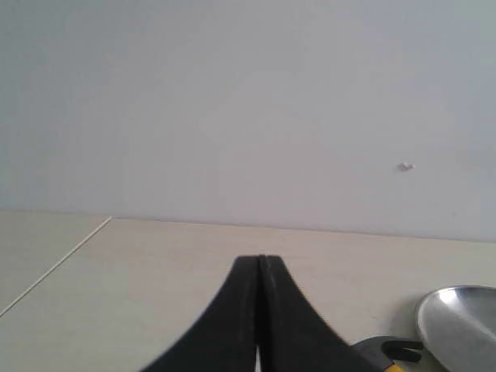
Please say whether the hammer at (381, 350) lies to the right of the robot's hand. yep
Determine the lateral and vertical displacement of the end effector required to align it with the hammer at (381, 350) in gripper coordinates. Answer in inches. 4.8 right, then 9.1 down
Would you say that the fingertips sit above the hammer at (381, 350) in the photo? yep
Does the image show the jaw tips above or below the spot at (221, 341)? above
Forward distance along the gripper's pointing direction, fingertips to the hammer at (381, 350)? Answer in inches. 8.5
